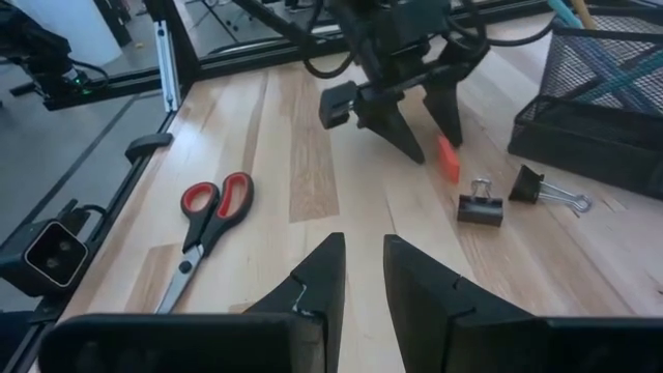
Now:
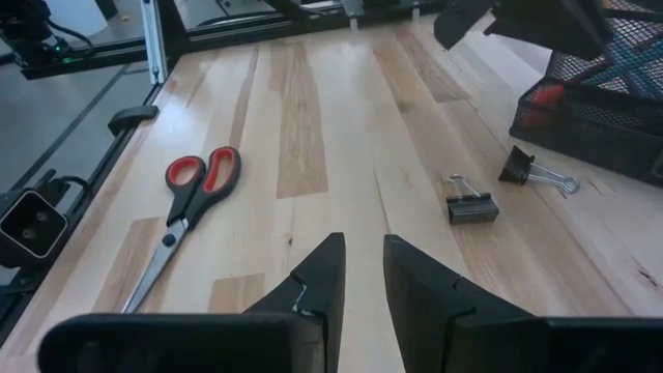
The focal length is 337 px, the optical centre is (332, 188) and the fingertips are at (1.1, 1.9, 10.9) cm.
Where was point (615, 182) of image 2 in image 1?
[627, 199]
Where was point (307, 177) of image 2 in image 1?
[318, 201]
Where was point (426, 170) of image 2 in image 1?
[436, 192]
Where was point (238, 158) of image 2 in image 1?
[251, 183]
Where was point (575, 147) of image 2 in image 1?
[574, 163]
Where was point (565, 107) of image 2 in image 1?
[561, 123]
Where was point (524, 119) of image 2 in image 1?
[520, 135]
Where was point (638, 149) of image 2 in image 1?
[636, 164]
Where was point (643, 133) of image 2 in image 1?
[639, 147]
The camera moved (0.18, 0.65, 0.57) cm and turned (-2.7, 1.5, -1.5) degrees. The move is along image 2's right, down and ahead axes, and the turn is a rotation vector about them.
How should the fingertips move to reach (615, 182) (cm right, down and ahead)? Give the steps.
Same point in image 1: (627, 199)
Lens distortion: small
Without the rotation = (627, 199) rotated by (2.7, -1.5, 1.5) degrees = (611, 190)
Parallax in y = 190 − 182 = 8 px, too small to triangulate
Depth by eye ≈ 26.0 cm
Right of the camera ≈ 22.2 cm
Down from the camera ≈ -0.4 cm
From the fingertips = (right, down, depth) − fingertips = (22.2, -0.4, 26.0) − (1.1, 1.9, 10.9) = (21.1, -2.3, 15.1) cm
Would the fingertips close on that exact spot? no
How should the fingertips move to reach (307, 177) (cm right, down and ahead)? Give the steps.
Same point in image 1: (318, 201)
Lens distortion: small
Without the rotation = (318, 201) rotated by (2.7, -1.5, 1.5) degrees = (309, 185)
Parallax in y = 185 − 177 = 8 px, too small to triangulate
Depth by eye ≈ 31.0 cm
Right of the camera = (x − centre x) × depth / focal length = (307 − 332) × 31.0 / 337 = -2.3 cm
Down from the camera = (y − centre y) × depth / focal length = (177 − 188) × 31.0 / 337 = -1.0 cm
From the fingertips = (right, down, depth) − fingertips = (-2.3, -1.0, 31.0) − (1.1, 1.9, 10.9) = (-3.4, -2.9, 20.1) cm
Would the fingertips close on that exact spot? no
